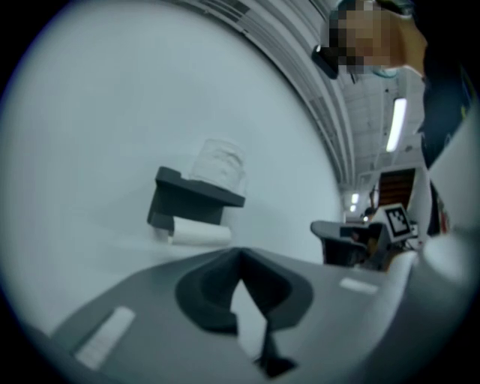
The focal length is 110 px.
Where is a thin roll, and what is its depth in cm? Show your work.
Location: (200, 235)
Opposite edges: (198, 245), (202, 222)
Size in the image = √((202 - 198)² + (245 - 222)²) = 23 px
Real size ≈ 3.7 cm
Depth = focal length · real size / size in the image = 110 · 3.7 / 23 = 17.7 cm
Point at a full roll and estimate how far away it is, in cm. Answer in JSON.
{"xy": [218, 164], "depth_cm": 19.4}
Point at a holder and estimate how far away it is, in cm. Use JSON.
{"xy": [196, 202], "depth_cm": 24.8}
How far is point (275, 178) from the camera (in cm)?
47.3
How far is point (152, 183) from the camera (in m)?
0.20
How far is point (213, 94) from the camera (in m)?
0.31
